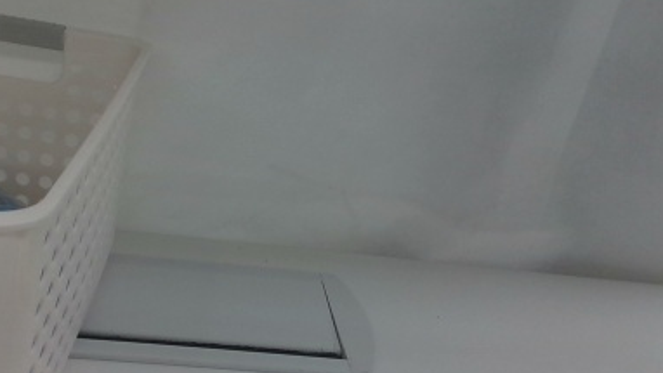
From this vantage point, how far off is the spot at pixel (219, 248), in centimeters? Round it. 54
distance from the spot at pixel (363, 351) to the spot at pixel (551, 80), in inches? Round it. 10
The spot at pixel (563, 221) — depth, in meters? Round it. 0.62
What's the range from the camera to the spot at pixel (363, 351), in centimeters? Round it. 44
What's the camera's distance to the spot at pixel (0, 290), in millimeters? 263
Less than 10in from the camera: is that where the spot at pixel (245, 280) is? Nope.
